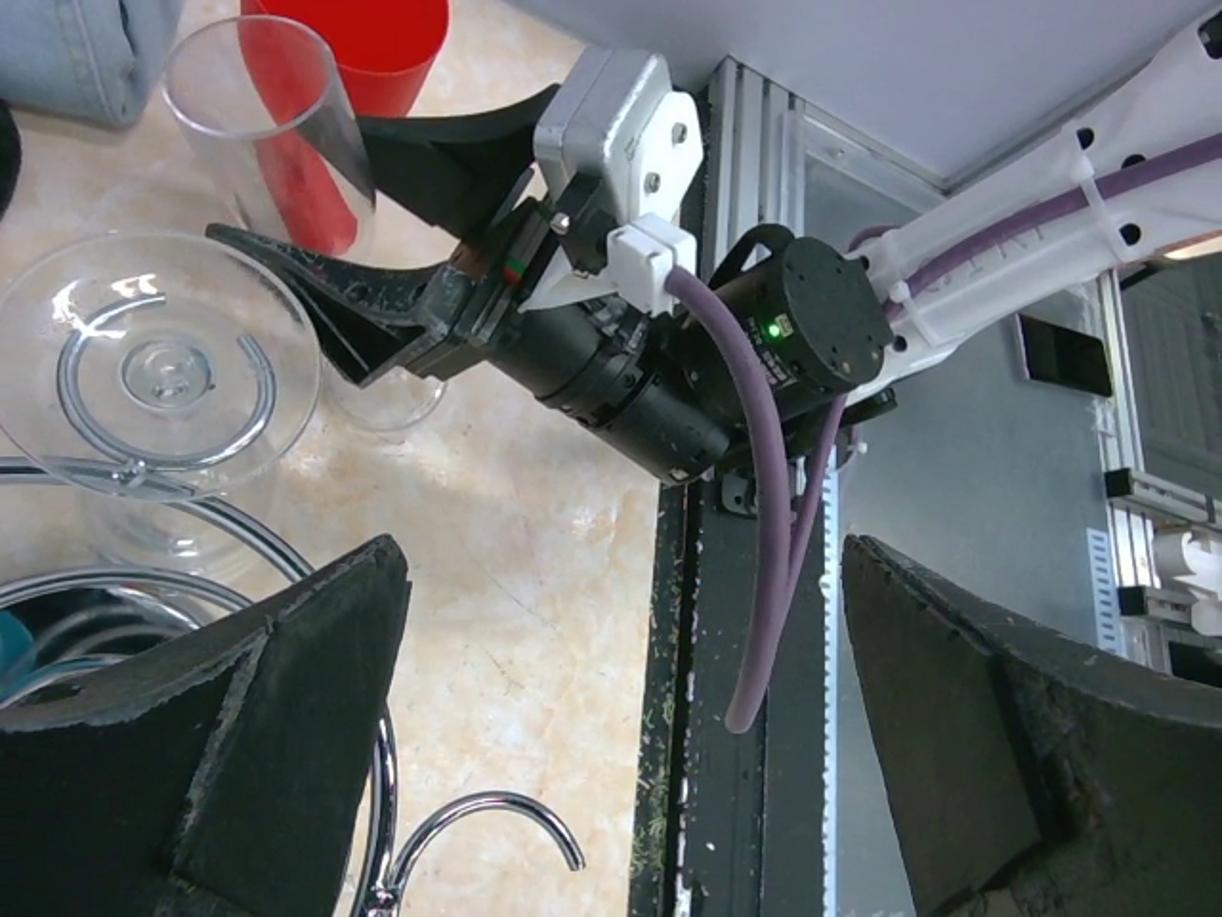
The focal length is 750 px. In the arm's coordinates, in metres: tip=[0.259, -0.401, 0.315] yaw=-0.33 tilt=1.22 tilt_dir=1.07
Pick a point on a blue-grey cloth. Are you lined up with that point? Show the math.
Blue-grey cloth: at (79, 58)
Where the gripper would land if it went straight down: (395, 647)
Gap right in the picture ≈ -0.189 m
Gap up in the picture ≈ 0.273 m
Picture right, in the arm's axes = (cos(yaw), sin(yaw)) = (cos(-0.33), sin(-0.33)) = (0.946, -0.324)
Picture up, in the arm's axes = (-sin(yaw), cos(yaw)) = (0.324, 0.946)
Move = gap right * picture right + gap up * picture up = -0.189 * (0.946, -0.324) + 0.273 * (0.324, 0.946) = (-0.090, 0.319) m
Goal = tip + move = (0.259, -0.401) + (-0.090, 0.319) = (0.169, -0.082) m
Length of the move = sqrt((-0.090)^2 + 0.319^2) = 0.331 m
Lined up (within 0.02 m)? 0.331 >= 0.02, so no
